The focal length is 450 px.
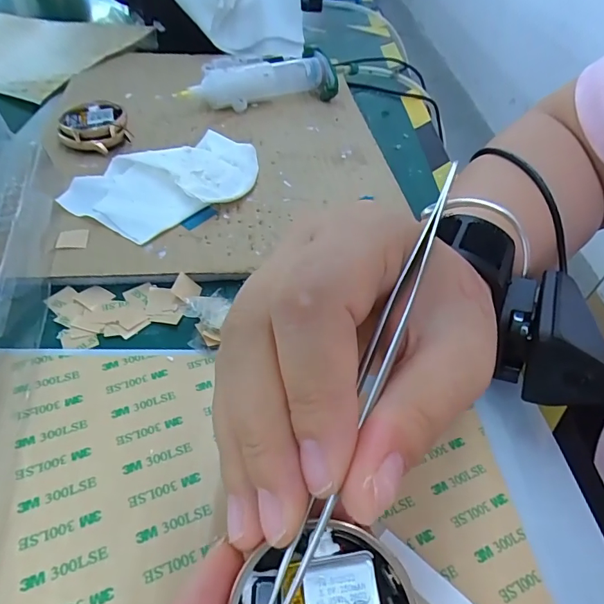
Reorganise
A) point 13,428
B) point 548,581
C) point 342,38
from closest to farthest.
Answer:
1. point 548,581
2. point 13,428
3. point 342,38

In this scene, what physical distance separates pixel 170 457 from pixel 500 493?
0.432ft

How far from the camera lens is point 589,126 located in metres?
0.256

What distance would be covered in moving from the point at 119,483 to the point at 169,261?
0.117 meters

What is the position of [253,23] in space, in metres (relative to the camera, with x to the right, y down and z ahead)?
(-0.052, -0.300, 0.484)

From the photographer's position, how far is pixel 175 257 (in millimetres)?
246

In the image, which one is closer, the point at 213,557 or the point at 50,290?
the point at 213,557

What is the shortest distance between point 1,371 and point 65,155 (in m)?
0.176

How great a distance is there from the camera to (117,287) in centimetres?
24.1

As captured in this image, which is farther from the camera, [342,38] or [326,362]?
[342,38]

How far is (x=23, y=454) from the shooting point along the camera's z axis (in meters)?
0.175

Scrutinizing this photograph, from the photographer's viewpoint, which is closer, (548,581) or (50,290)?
(548,581)

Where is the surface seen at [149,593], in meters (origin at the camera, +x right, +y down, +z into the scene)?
(-0.050, 0.095, 0.147)

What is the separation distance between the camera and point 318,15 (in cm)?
59.2

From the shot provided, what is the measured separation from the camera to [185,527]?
16.1 centimetres

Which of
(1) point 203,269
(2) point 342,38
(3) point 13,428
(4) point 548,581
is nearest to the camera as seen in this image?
(4) point 548,581

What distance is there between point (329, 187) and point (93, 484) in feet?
0.727

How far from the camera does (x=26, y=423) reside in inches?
7.23

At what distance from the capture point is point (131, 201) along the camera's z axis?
10.65 inches

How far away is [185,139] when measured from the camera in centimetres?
34.0

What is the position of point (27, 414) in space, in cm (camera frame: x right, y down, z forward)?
(-11.3, 4.7, 18.6)

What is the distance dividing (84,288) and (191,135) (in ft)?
0.544
